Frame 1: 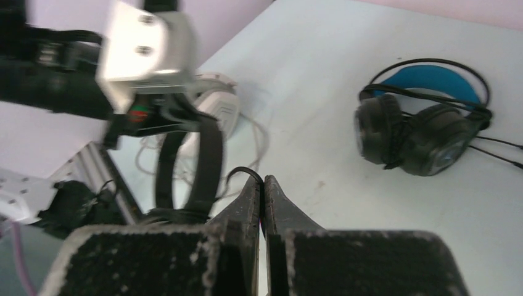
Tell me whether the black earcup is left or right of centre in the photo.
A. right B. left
A
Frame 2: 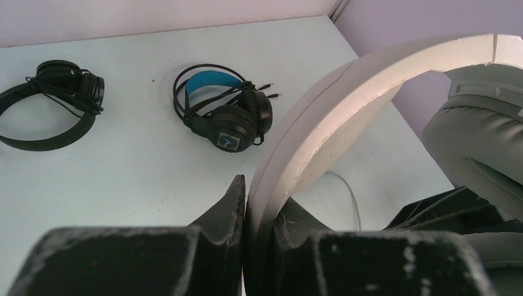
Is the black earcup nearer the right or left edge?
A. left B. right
A
